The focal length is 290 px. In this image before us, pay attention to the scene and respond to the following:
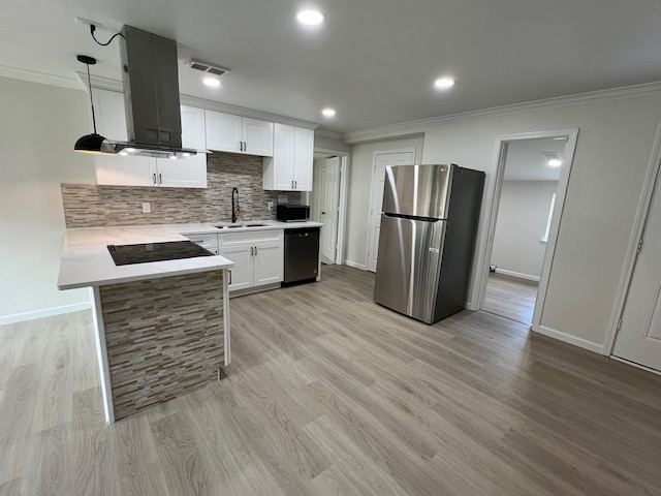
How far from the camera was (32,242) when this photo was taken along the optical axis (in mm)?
2979

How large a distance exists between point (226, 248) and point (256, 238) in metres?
0.42

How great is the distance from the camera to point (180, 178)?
3.39 meters

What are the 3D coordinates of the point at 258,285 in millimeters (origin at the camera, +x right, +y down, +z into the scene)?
(-983, 516, 3955)

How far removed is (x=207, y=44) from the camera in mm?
2119

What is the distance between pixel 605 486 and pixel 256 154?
14.1 feet

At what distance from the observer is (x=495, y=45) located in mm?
1933

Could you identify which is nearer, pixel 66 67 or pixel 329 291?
pixel 66 67

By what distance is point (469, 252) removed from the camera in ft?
11.8

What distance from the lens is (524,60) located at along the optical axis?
6.93 ft

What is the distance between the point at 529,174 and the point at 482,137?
2279 mm

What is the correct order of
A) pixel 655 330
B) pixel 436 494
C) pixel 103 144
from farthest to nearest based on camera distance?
pixel 655 330 → pixel 103 144 → pixel 436 494

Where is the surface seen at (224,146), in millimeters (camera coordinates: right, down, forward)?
(-1334, -1282, 3641)

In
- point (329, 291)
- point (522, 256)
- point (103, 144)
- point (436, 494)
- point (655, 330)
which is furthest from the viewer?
point (522, 256)

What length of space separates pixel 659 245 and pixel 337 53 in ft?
10.3

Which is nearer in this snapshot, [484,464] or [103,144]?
[484,464]

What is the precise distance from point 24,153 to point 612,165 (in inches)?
220

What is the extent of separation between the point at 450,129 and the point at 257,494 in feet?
13.4

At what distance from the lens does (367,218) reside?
538cm

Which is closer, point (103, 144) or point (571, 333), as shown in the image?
point (103, 144)

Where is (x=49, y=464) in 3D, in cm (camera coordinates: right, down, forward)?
(-145, 112, 149)

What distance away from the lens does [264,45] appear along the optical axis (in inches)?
82.5

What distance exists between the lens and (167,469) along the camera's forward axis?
1.50 meters
